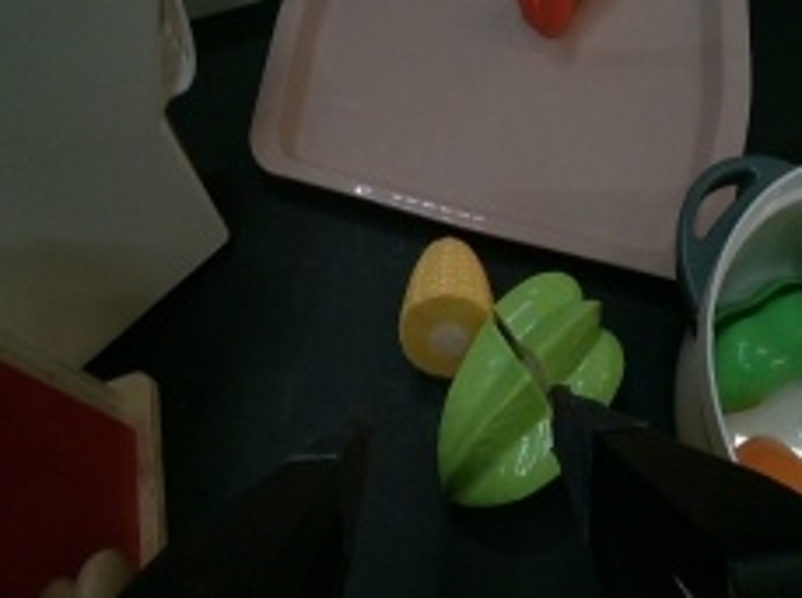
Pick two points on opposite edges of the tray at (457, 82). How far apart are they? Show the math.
True size ≈ 21.9 cm
Edges: (280, 5), (746, 118)
Size in the image = √((746 - 280)² + (118 - 5)²) = 480 px
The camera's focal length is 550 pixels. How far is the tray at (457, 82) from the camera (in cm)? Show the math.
Distance from the camera = focal length × true size / size in the image = 550 × 21.9 / 480 = 25.1 cm
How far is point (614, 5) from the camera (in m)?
0.27
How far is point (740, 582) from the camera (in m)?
0.07
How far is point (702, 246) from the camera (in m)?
0.18
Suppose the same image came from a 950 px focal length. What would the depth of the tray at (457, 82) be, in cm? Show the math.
Distance from the camera = focal length × true size / size in the image = 950 × 21.9 / 480 = 43.3 cm
